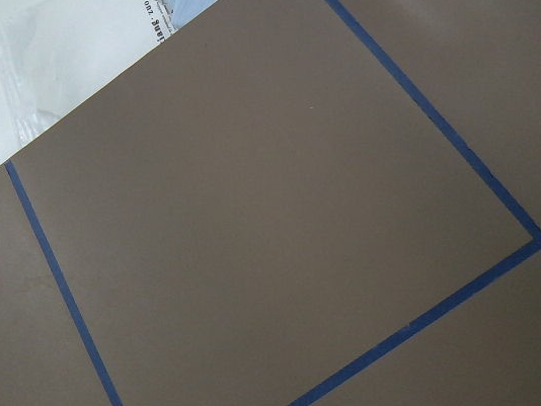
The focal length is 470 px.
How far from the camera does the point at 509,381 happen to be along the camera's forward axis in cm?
36.9

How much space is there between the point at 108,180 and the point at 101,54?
254 millimetres

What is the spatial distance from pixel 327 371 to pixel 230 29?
36.4cm

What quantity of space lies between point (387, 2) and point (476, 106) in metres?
0.143

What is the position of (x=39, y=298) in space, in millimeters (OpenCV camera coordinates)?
(-244, 101, 501)

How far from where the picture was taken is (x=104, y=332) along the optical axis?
0.472m

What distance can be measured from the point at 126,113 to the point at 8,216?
177 mm

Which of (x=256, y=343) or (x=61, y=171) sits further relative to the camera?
(x=61, y=171)

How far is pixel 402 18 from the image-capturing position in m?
0.467

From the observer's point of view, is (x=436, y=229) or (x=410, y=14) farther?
(x=410, y=14)

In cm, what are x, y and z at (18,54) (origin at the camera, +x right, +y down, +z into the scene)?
(-37.6, -22.2, 71.2)

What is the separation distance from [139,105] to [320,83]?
202 mm

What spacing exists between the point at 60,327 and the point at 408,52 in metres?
0.446

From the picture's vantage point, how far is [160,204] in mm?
489

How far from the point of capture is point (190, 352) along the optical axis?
1.457ft

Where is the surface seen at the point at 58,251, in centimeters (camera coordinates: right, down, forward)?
(-22.7, 5.2, 50.8)

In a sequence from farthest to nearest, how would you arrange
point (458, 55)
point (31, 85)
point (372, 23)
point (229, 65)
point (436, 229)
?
1. point (31, 85)
2. point (229, 65)
3. point (372, 23)
4. point (458, 55)
5. point (436, 229)

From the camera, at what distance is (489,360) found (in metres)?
0.376

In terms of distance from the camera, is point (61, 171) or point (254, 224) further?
point (61, 171)

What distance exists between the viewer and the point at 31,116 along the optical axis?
2.221 feet

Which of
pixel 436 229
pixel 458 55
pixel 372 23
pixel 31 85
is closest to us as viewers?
pixel 436 229

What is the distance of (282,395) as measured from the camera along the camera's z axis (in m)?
0.413

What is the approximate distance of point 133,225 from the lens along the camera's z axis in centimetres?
49.2
